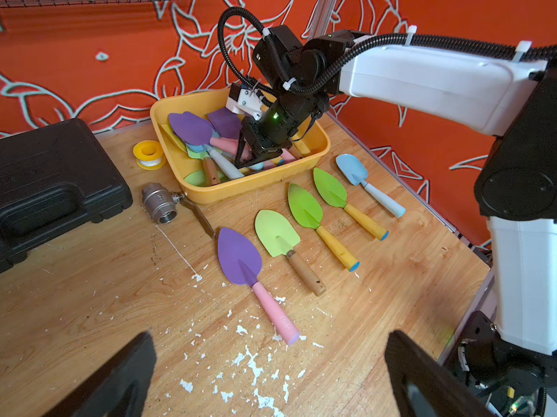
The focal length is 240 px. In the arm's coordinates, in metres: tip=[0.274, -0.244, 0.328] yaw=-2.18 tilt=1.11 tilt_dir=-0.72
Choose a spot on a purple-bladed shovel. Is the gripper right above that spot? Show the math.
Purple-bladed shovel: pixel (237, 252)
Going straight down, the gripper lands at: (223, 380)
Offset right in the picture ≈ 0.005 m
Offset up in the picture ≈ 0.180 m
Picture right, in the arm's axes = (cos(yaw), sin(yaw)) = (cos(-2.18), sin(-2.18)) = (-0.572, -0.820)
Picture up, in the arm's axes = (-sin(yaw), cos(yaw)) = (0.820, -0.572)
Move = offset right × picture right + offset up × picture up = 0.005 × (-0.572, -0.820) + 0.180 × (0.820, -0.572) = (0.145, -0.107) m
Goal = tip + move = (0.274, -0.244) + (0.145, -0.107) = (0.419, -0.351) m
Length of the move = √(0.145² + (-0.107)²) = 0.180 m
Lined up (within 0.02 m)? 0.180 ≥ 0.02, so no
